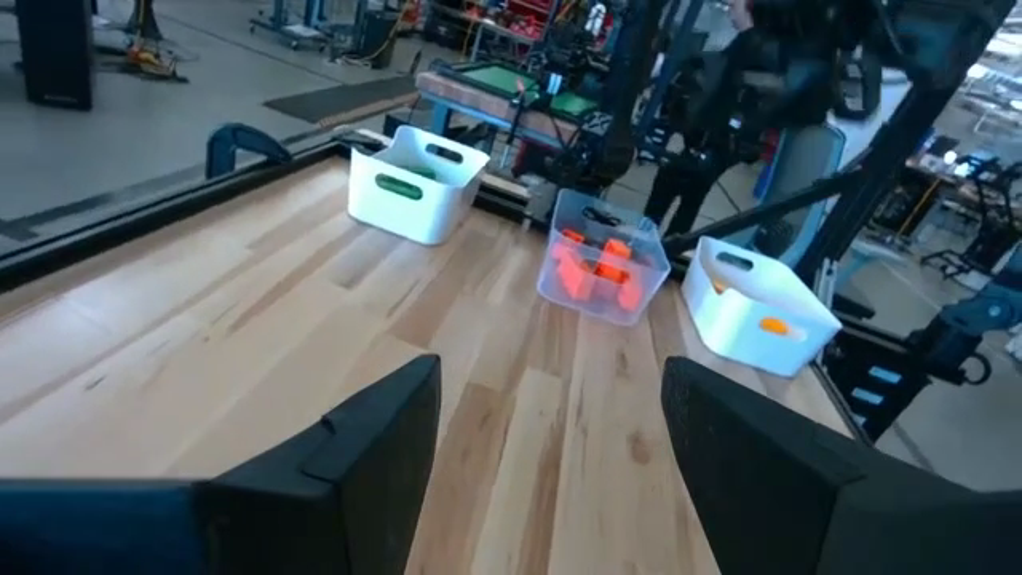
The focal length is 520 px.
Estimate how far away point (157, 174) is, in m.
2.29
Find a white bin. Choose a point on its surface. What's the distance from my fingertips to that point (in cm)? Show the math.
Where the fingertips would meet: at (562, 382), depth: about 11.0 cm
White bin: at (764, 321), depth: about 58.2 cm
Forward = object depth - fingertip depth = 58.2 - 11.0 = 47.2 cm
Right of the fingertips: about 27.2 cm
Down from the fingertips: about 1.4 cm
Distance = sqrt(forward^2 + right^2 + down^2) = sqrt(47.2^2 + 27.2^2 + 1.4^2) = 54.5 cm
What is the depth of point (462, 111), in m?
1.84
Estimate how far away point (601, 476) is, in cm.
38.2
